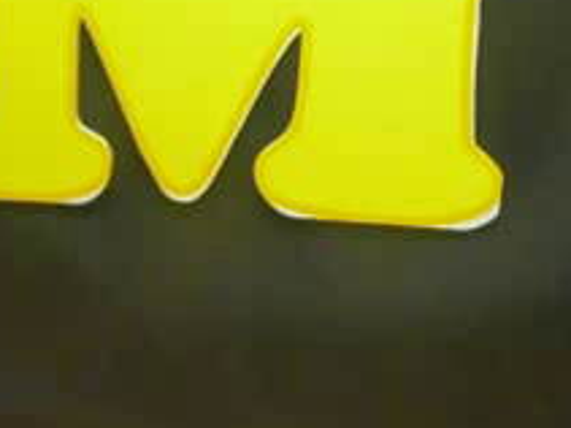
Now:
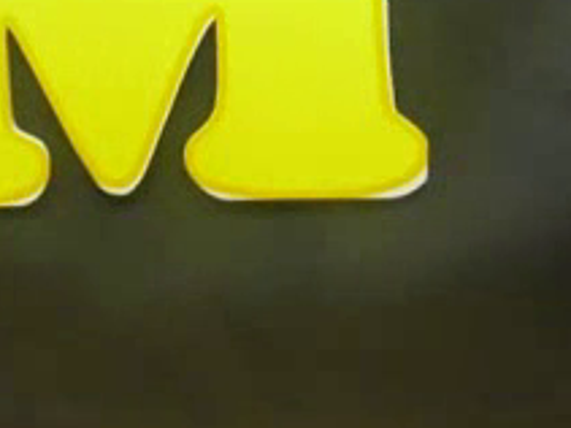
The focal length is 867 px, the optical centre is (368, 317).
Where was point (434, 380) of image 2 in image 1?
[474, 409]
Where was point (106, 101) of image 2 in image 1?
[178, 104]
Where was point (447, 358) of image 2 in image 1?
[491, 389]
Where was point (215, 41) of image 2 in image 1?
[298, 54]
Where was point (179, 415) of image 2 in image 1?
[214, 425]
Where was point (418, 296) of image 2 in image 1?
[470, 326]
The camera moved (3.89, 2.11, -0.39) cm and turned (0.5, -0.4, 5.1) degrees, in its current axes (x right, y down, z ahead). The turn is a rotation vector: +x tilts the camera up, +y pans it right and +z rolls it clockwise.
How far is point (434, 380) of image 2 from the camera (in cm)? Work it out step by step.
Match in image 1: (474, 409)
Lens distortion: too large to triangulate
Depth ≈ 60.6 cm
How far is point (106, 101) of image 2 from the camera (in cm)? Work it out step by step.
Match in image 1: (178, 104)
Lens distortion: too large to triangulate
Depth ≈ 52.1 cm
